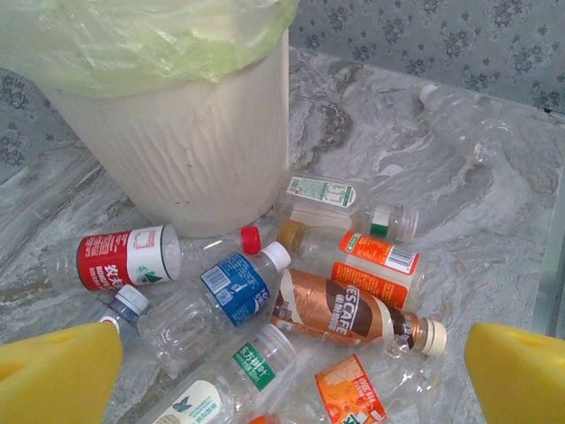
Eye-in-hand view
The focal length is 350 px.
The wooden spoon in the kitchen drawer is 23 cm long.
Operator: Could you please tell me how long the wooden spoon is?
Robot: The wooden spoon is 23 cm long.
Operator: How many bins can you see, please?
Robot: There is one bin in view.
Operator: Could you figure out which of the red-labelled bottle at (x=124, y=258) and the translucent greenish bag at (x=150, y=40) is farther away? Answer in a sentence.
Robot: Comparing the translucent greenish bag at (x=150, y=40) and the red-labelled bottle at (x=124, y=258), the more distant object is the red-labelled bottle.
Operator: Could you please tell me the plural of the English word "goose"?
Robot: Geese.
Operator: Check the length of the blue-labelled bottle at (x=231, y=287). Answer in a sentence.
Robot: Along its longest axis, the blue-labelled bottle at (x=231, y=287) measures 15.9 cm.
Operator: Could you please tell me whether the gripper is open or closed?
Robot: It is open.
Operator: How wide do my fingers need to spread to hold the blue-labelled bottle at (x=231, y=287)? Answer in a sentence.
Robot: The estimated width of the blue-labelled bottle at (x=231, y=287) is 5.9 cm.
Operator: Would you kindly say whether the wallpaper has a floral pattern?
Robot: Yes, the wallpaper has a floral pattern.
